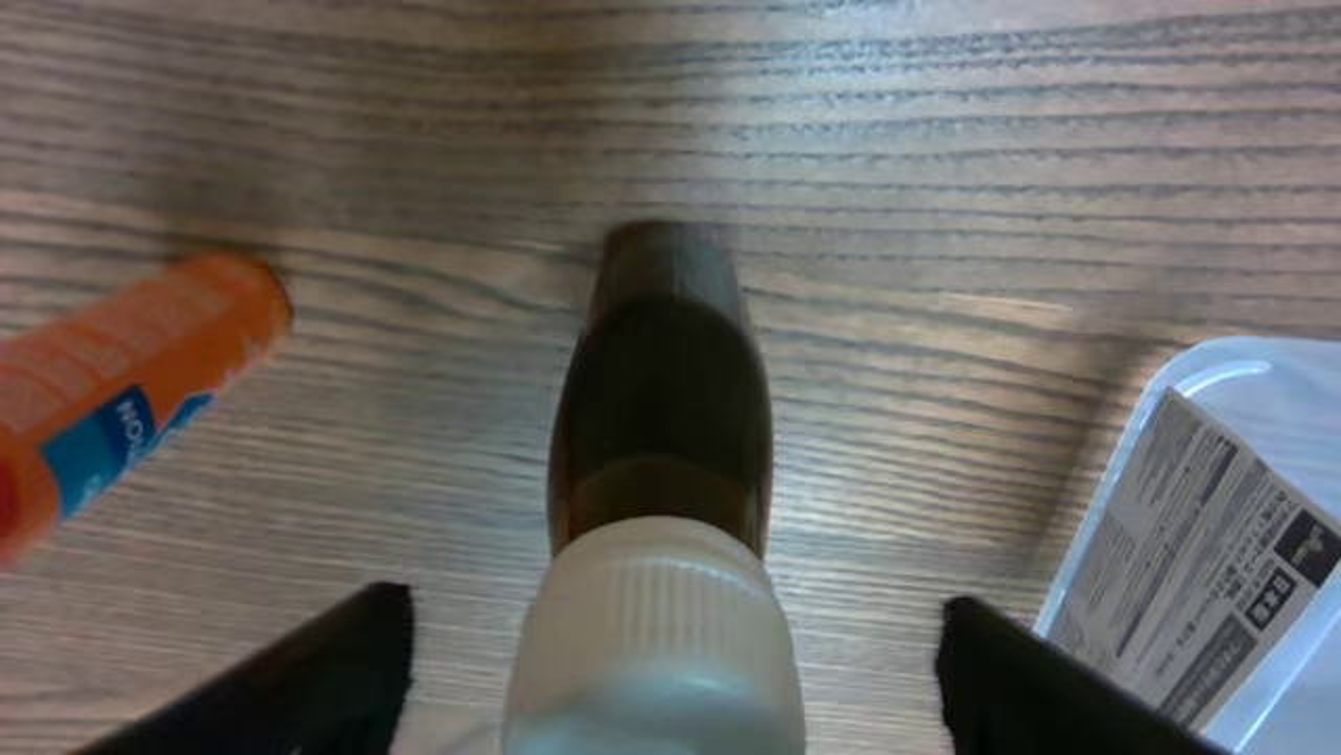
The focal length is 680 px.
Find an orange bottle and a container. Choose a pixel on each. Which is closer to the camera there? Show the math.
Orange bottle: pixel (110, 376), depth ≈ 11.4 cm
Container: pixel (1264, 380), depth ≈ 16.8 cm
Depths: 11.4 < 16.8
Closer to the camera: orange bottle
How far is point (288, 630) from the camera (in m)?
0.21
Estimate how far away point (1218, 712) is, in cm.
12.8
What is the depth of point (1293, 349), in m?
0.17
